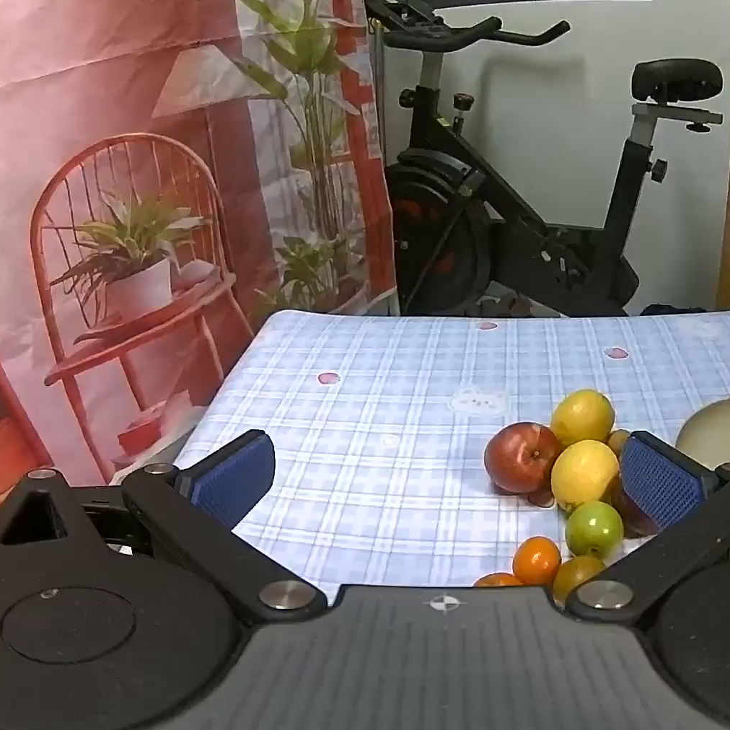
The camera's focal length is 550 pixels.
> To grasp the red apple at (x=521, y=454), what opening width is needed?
0.057 m
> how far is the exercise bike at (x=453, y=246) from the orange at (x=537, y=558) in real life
1.175 m
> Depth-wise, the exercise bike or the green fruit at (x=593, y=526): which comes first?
The green fruit
